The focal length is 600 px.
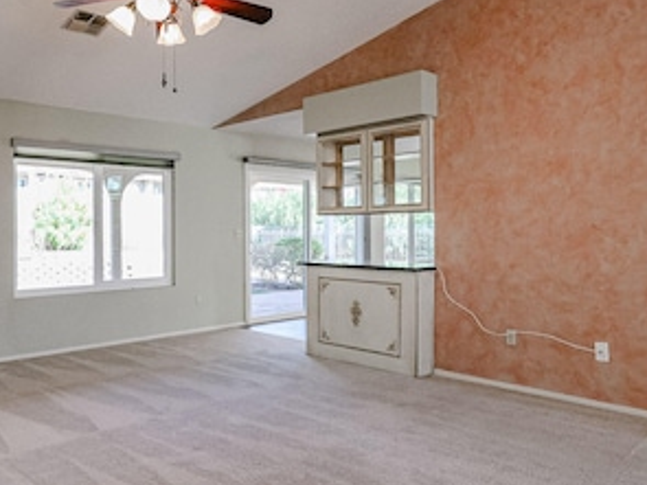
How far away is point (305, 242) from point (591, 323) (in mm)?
4335

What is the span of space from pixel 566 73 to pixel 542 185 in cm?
80

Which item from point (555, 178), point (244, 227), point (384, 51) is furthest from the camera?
point (244, 227)

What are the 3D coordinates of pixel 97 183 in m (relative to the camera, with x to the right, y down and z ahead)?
(-2.37, -0.62, 6.01)

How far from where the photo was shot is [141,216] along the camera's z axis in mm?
6422

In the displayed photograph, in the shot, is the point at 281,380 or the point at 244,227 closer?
the point at 281,380

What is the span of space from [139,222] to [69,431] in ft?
10.7

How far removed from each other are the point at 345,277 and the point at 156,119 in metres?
2.78

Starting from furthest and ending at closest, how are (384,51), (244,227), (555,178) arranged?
1. (244,227)
2. (384,51)
3. (555,178)

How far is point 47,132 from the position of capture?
553 centimetres

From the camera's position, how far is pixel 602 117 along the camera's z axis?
4274 mm

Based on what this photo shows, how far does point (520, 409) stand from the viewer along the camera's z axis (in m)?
4.21

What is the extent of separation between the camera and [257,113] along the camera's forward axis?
6520 mm

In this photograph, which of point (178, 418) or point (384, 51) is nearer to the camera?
point (178, 418)

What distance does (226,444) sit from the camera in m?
3.36

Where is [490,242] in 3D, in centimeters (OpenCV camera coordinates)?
(126, -1, 484)

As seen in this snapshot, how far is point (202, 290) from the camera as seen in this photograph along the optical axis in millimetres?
6922

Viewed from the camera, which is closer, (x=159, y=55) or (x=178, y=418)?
(x=178, y=418)

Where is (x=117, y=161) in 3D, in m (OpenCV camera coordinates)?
(-2.19, -0.86, 6.08)

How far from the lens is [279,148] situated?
7.78 metres

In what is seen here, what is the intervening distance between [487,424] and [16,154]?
459 centimetres

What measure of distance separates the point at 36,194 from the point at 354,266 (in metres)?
3.14

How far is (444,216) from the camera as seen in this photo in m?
5.10
